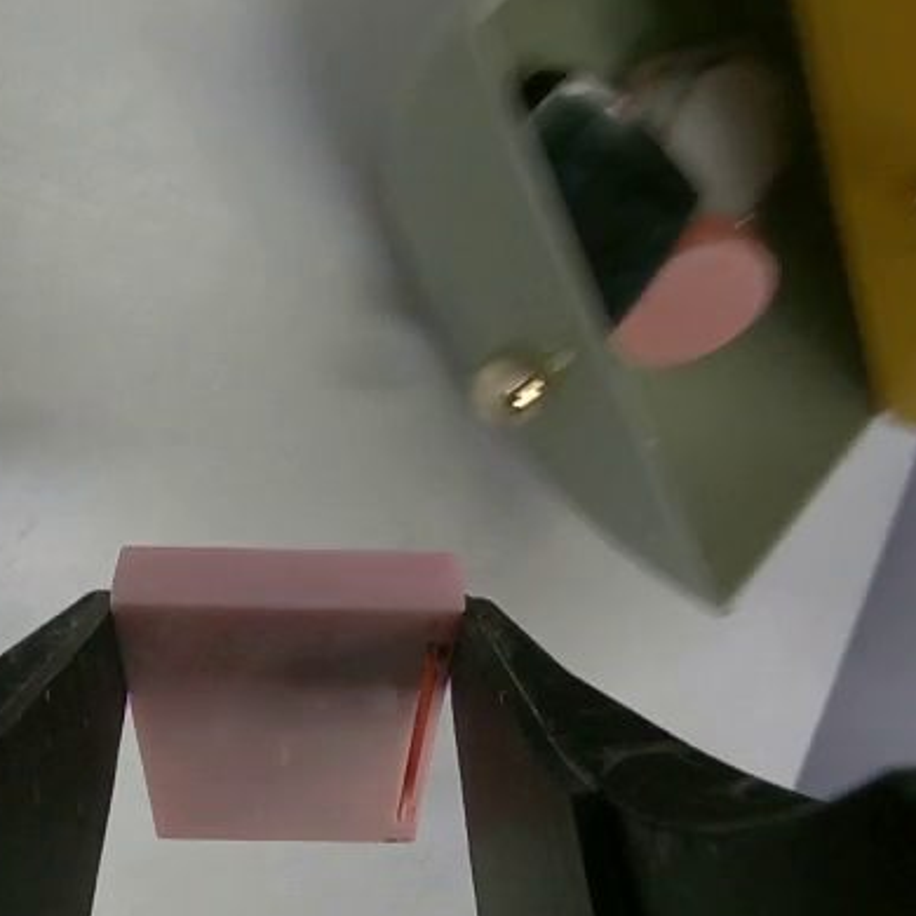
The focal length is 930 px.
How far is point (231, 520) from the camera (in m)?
0.299
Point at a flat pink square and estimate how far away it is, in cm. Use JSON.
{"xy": [287, 691], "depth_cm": 15.0}
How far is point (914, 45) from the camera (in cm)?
22.5
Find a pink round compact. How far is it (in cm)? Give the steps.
Location: (694, 292)
Edge pixels: (657, 367), (753, 231)
Apparent size = sqrt((753 - 657)^2 + (367 - 231)^2) = 166 px
Real size ≈ 5.3 cm
Distance from the camera = focal length * real size / apparent size = 930 * 5.3 / 166 = 29.7 cm
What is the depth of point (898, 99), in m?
0.237
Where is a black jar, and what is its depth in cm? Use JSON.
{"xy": [611, 174], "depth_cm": 26.4}
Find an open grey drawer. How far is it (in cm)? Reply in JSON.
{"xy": [600, 468], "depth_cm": 30.2}
